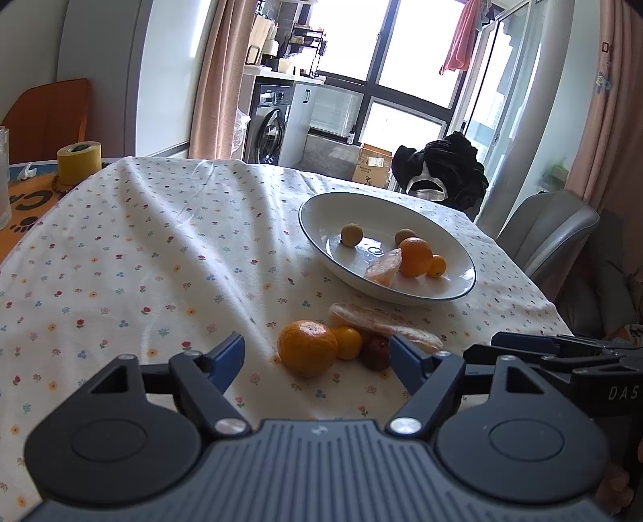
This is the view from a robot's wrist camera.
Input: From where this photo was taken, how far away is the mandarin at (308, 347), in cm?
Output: ~18.2 cm
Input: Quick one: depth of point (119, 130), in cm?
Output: ~73.6 cm
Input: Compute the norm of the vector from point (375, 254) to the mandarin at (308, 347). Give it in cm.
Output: ~18.8 cm
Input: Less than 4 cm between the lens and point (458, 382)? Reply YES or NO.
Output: NO
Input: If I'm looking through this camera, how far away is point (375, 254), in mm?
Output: ~343 mm
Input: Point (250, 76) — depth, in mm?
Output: ~1313 mm
